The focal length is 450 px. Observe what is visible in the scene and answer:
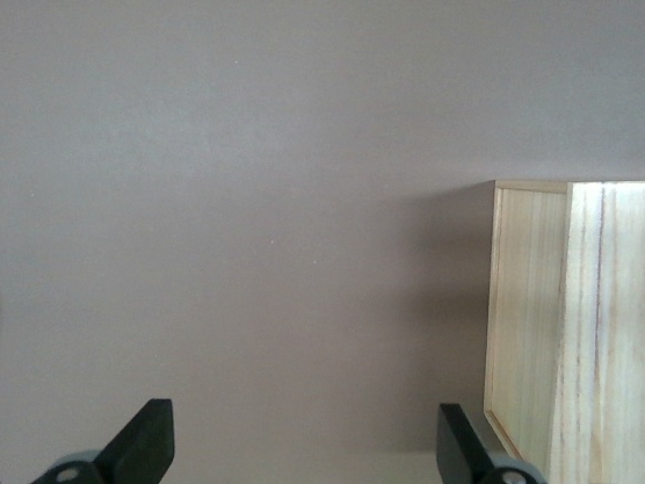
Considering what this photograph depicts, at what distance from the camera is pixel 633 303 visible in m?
0.415

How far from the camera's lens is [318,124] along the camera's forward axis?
0.618 meters

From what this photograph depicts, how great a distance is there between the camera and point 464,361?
652 mm

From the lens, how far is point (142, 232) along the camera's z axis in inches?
25.62

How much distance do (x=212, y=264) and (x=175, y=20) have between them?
1.083 ft

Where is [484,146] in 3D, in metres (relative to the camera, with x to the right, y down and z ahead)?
(0.220, -0.129, 0.609)

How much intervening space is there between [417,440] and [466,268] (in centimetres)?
27.6

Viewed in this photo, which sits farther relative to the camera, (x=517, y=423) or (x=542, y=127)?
(x=542, y=127)

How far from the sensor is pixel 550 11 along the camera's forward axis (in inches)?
22.96

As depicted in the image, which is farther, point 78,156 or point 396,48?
point 78,156

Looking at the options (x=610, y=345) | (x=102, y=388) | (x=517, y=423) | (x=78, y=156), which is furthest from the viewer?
(x=102, y=388)

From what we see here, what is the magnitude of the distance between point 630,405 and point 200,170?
0.582 meters

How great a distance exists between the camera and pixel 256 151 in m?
0.627

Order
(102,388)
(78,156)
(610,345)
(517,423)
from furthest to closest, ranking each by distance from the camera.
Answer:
(102,388) → (78,156) → (517,423) → (610,345)

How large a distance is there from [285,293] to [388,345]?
168 mm

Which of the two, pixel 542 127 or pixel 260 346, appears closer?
pixel 542 127

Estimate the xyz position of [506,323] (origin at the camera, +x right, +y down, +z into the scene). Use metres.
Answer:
(0.244, 0.108, 0.584)

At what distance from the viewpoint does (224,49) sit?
610 mm

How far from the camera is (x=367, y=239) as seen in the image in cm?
63.6

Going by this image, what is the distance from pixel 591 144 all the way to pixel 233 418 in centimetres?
64.8

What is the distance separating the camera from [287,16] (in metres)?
0.600

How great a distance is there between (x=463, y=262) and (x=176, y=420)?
495mm

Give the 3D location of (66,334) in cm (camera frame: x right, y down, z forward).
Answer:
(-38.5, 14.0, 67.8)
